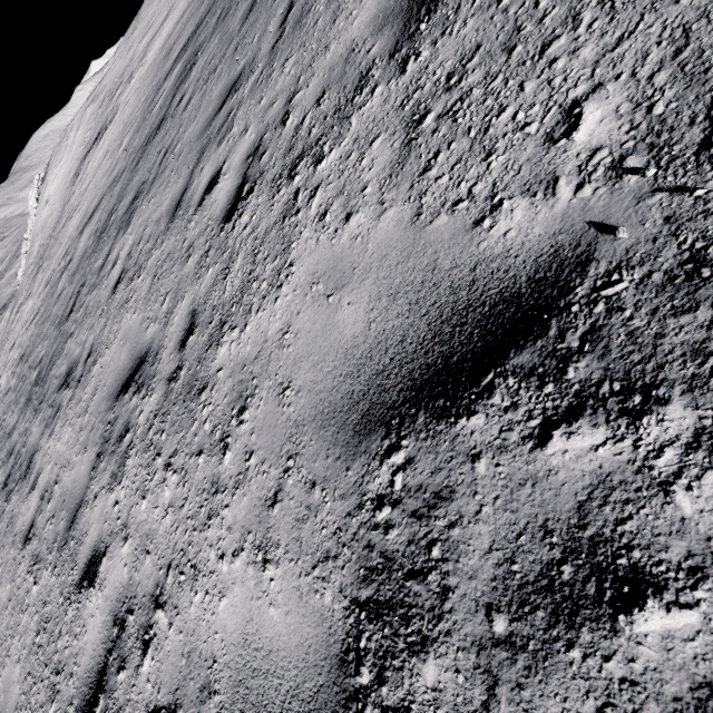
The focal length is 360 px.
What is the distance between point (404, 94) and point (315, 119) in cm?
99

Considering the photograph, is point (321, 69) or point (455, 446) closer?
point (455, 446)

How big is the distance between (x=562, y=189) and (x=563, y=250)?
245 mm

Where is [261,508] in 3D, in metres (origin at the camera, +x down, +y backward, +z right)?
(0.80, -1.87, -0.50)

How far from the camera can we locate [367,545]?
1.38 metres

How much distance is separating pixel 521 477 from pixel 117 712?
3003mm

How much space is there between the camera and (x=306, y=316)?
210cm

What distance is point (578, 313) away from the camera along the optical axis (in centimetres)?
111

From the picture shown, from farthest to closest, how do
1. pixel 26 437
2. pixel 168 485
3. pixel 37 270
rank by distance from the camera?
pixel 37 270, pixel 26 437, pixel 168 485

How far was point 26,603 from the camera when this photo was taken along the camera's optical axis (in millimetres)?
4406

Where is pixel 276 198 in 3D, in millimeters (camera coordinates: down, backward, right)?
(-1270, -2873, -642)

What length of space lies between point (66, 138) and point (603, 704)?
127 feet

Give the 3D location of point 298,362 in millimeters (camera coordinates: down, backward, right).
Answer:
(35, -2031, -333)

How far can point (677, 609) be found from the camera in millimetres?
798

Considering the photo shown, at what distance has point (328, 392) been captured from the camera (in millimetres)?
1787

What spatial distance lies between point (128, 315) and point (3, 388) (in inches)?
640

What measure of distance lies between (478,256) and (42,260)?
28990 millimetres

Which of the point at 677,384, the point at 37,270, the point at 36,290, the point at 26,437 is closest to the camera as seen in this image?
the point at 677,384

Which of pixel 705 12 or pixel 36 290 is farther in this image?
pixel 36 290

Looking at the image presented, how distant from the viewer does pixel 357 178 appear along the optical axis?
217 centimetres

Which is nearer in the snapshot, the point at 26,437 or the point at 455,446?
the point at 455,446

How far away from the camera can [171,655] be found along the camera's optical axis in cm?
204

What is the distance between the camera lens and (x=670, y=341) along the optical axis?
0.94 m
